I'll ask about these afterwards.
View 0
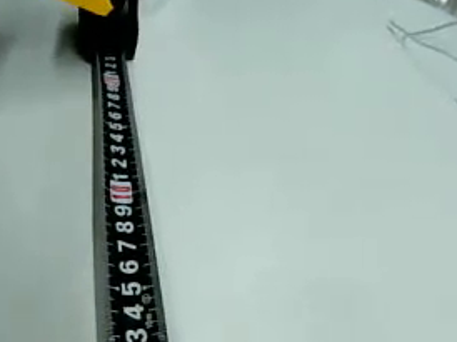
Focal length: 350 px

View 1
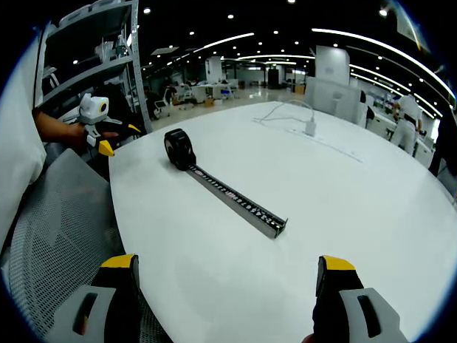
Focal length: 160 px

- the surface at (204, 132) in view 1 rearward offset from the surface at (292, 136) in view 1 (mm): 65
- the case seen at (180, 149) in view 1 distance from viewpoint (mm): 326
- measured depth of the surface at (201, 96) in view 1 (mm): 4102
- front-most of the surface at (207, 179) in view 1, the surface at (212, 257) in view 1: surface at (212, 257) in view 1
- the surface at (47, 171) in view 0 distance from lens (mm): 169
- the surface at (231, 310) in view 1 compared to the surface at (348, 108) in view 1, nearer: surface at (231, 310) in view 1
